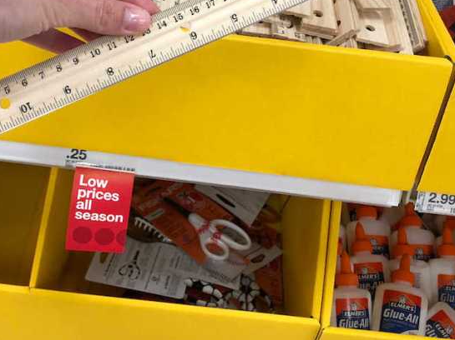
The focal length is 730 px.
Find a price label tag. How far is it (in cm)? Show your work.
Pixel: (99, 210)
Edge pixels: (93, 251), (105, 170)
Size in pixels = sqrt((105 - 93)^2 + (251 - 170)^2) = 82 px
Real size ≈ 9.2 cm
Depth = focal length * real size / size in pixels = 730 * 9.2 / 82 = 81.9 cm
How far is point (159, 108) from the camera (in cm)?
75.4
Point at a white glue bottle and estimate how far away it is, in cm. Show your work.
Pixel: (400, 303)
Edge pixels: (397, 332), (404, 255)
Size in pixels = sqrt((404 - 397)^2 + (332 - 255)^2) = 77 px
Real size ≈ 10.9 cm
Depth = focal length * real size / size in pixels = 730 * 10.9 / 77 = 103.3 cm
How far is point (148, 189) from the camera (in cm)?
112.7
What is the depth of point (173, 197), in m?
1.105
